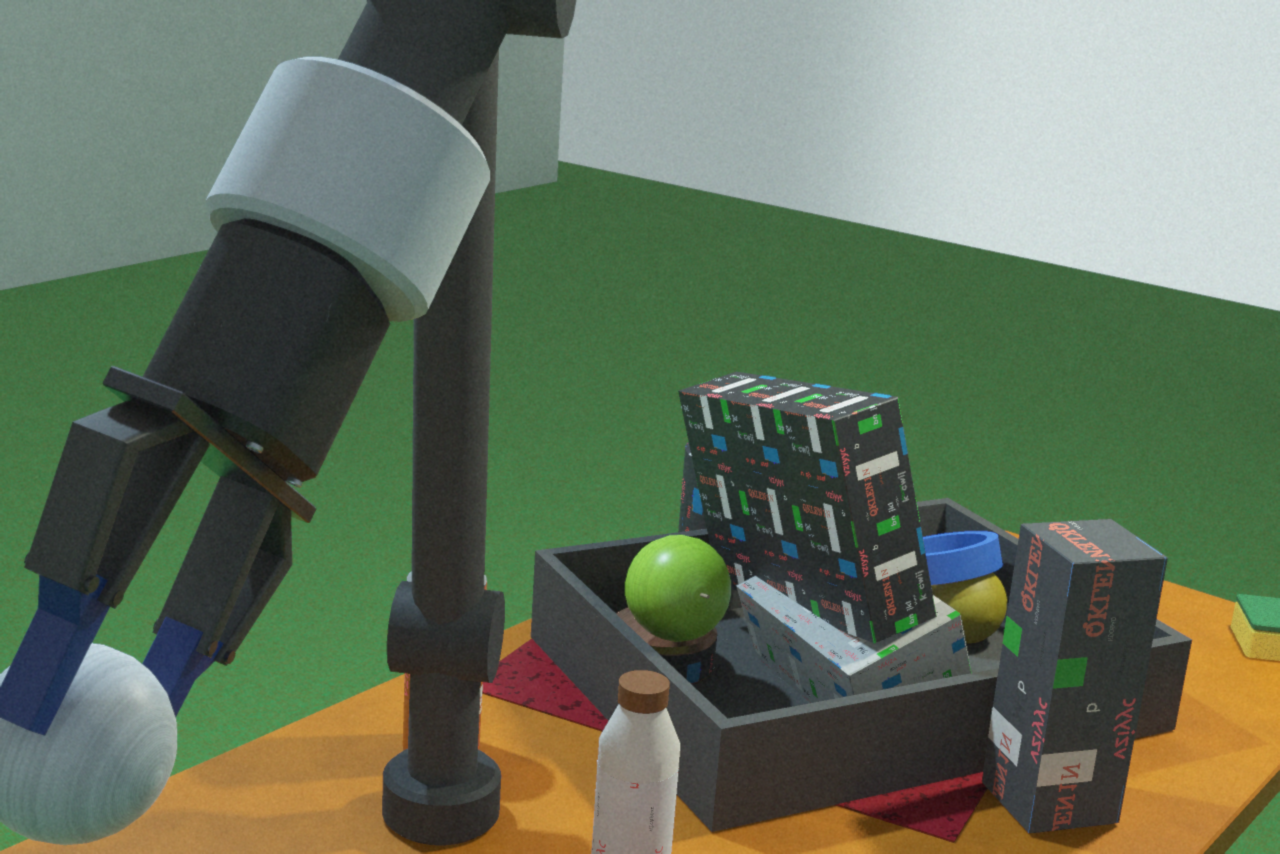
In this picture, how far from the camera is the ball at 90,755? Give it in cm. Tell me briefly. Close to 44.8 centimeters.
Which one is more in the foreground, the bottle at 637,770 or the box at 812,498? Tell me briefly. Should be the bottle.
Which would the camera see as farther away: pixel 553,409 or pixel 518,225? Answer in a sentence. I think pixel 518,225.
